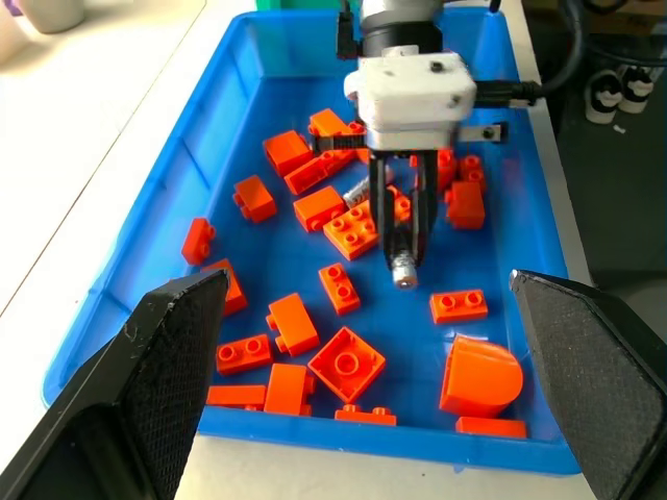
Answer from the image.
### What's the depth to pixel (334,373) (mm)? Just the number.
215

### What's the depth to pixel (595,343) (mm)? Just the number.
68

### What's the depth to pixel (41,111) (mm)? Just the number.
397

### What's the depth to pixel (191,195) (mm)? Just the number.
273

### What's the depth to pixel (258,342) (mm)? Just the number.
223

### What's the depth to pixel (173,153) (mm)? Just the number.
253

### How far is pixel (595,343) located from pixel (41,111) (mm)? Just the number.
491

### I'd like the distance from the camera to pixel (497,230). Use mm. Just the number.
262

